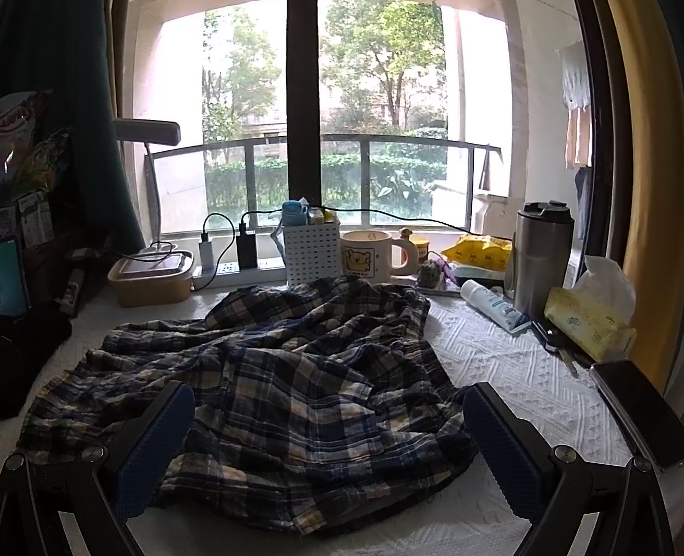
closer to camera (the white textured table cover at (515,374) vs the white basket at (312,254)) ... the white textured table cover
measured depth of the steel tumbler at (541,254) ... 36.9 centimeters
range the white textured table cover at (515,374) to the steel tumbler at (541,254) ... 16.8 centimeters
measured depth of the tissue pack at (588,316) ... 29.7 centimeters
